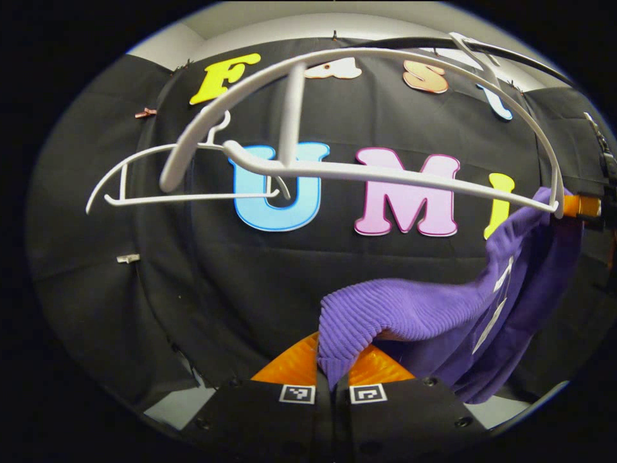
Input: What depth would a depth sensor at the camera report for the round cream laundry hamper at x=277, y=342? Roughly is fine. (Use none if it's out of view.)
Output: none
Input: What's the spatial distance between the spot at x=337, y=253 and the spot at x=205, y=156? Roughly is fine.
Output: 0.58m.
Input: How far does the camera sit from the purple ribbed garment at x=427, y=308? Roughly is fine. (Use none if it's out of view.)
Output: 0.10m.
